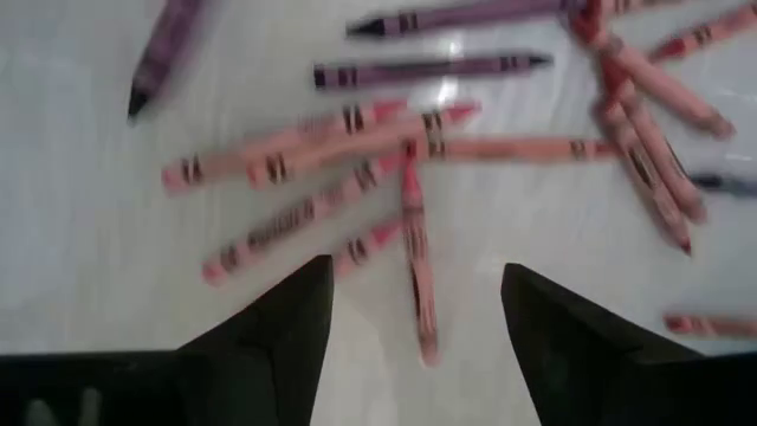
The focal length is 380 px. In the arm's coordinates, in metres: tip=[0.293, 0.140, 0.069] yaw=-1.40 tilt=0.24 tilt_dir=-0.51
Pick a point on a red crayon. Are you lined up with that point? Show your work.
Red crayon: pixel (414, 214)
Spot straight below the gripper: (390, 240)
Gap right in the image ≈ 0.010 m
Gap up in the image ≈ 0.010 m
Image right, in the arm's axes = (cos(yaw), sin(yaw)) = (cos(-1.40), sin(-1.40)) = (0.170, -0.985)
Image up, in the arm's axes = (-sin(yaw), cos(yaw)) = (0.985, 0.170)
Move = gap right · image right + gap up · image up = 0.010 · (0.170, -0.985) + 0.010 · (0.985, 0.170) = (0.012, -0.008) m
Goal = tip + move = (0.293, 0.140) + (0.012, -0.008) = (0.305, 0.132) m
Distance to move = √(0.012² + (-0.008)²) = 0.014 m
Lined up (within 0.02 m)? 0.014 < 0.02, so yes
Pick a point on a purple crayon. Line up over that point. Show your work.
Purple crayon: pixel (356, 76)
Spot straight below the gripper: (390, 240)
Gap right in the image ≈ -0.014 m
Gap up in the image ≈ 0.062 m
Image right, in the arm's axes = (cos(yaw), sin(yaw)) = (cos(-1.40), sin(-1.40)) = (0.170, -0.985)
Image up, in the arm's axes = (-sin(yaw), cos(yaw)) = (0.985, 0.170)
Move = gap right · image right + gap up · image up = -0.014 · (0.170, -0.985) + 0.062 · (0.985, 0.170) = (0.059, 0.024) m
Goal = tip + move = (0.293, 0.140) + (0.059, 0.024) = (0.352, 0.164) m
Distance to move = √(0.059² + 0.024²) = 0.064 m
Lined up before moving (within 0.02 m)? 0.064 ≥ 0.02, so no
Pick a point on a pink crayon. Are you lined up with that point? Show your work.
Pink crayon: pixel (201, 169)
Spot straight below the gripper: (390, 240)
Gap right in the image ≈ -0.069 m
Gap up in the image ≈ 0.029 m
Image right, in the arm's axes = (cos(yaw), sin(yaw)) = (cos(-1.40), sin(-1.40)) = (0.170, -0.985)
Image up, in the arm's axes = (-sin(yaw), cos(yaw)) = (0.985, 0.170)
Move = gap right · image right + gap up · image up = -0.069 · (0.170, -0.985) + 0.029 · (0.985, 0.170) = (0.017, 0.073) m
Goal = tip + move = (0.293, 0.140) + (0.017, 0.073) = (0.310, 0.213) m
Distance to move = √(0.017² + 0.073²) = 0.075 m
Lined up (within 0.02 m)? 0.075 ≥ 0.02, so no
